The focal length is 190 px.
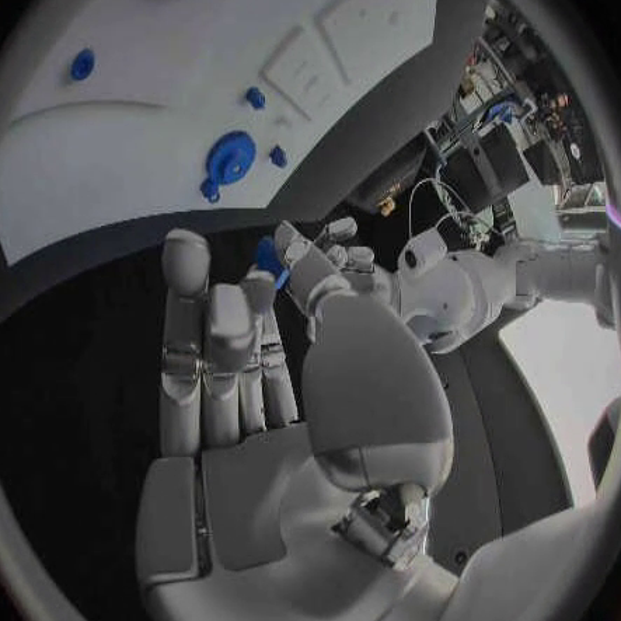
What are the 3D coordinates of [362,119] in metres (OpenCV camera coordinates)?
(0.099, -0.276, 0.274)

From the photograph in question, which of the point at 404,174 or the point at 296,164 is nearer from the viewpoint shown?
the point at 296,164

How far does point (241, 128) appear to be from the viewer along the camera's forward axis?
6.21 inches

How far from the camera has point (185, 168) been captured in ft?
0.49

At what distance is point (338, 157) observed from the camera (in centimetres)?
35.9

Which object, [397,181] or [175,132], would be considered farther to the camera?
[397,181]

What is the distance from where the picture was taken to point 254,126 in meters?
0.17

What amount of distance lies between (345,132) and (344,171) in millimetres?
161

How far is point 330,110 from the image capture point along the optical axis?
20.9cm

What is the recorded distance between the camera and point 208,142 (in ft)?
0.47

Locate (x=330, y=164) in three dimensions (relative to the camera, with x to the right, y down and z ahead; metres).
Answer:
(0.046, -0.254, 0.368)

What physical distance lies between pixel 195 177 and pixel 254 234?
0.78 meters

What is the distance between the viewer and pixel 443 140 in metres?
0.77

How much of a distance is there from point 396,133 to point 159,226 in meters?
0.55

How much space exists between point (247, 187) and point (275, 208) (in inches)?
5.61

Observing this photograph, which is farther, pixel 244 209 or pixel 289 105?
pixel 244 209

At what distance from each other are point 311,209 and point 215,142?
42.8 cm

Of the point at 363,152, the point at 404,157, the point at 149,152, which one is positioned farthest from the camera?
the point at 404,157

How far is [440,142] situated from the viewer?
2.564 feet

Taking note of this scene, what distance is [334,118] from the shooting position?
9.09 inches

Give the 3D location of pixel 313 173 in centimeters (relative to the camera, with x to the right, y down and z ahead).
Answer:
(0.9, -23.0, 35.9)

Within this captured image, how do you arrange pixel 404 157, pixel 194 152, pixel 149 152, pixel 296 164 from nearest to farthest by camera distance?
pixel 149 152
pixel 194 152
pixel 296 164
pixel 404 157
